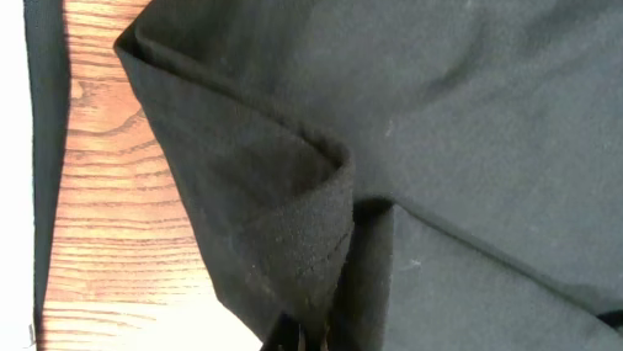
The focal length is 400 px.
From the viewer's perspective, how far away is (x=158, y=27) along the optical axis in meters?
0.179

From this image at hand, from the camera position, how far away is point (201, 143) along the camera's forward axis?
0.614 feet

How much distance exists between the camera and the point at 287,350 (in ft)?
0.226

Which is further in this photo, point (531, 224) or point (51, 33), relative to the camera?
point (531, 224)

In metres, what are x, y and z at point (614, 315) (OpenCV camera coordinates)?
(0.197, 0.091, 0.253)

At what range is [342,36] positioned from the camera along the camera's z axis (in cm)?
19.2

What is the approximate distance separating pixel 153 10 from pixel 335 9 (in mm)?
82

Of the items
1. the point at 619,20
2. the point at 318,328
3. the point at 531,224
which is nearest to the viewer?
the point at 318,328

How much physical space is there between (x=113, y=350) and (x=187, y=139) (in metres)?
0.141

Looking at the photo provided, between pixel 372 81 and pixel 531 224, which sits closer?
pixel 372 81

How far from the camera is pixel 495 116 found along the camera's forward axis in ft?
0.687

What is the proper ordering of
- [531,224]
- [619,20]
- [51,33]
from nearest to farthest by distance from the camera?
1. [51,33]
2. [619,20]
3. [531,224]

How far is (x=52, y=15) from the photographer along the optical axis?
176 mm

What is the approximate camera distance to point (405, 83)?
0.201m

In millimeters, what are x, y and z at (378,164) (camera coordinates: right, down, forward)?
(36, -6, 212)

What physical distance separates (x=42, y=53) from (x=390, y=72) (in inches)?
6.29

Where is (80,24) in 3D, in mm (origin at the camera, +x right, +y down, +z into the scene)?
(-104, -68, 181)

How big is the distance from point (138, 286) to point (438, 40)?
8.13 inches

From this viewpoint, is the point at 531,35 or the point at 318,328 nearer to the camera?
the point at 318,328

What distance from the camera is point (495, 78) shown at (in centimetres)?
20.2

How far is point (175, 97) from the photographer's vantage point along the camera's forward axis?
0.600 ft

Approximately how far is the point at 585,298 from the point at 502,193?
99mm

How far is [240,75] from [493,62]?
4.93 inches
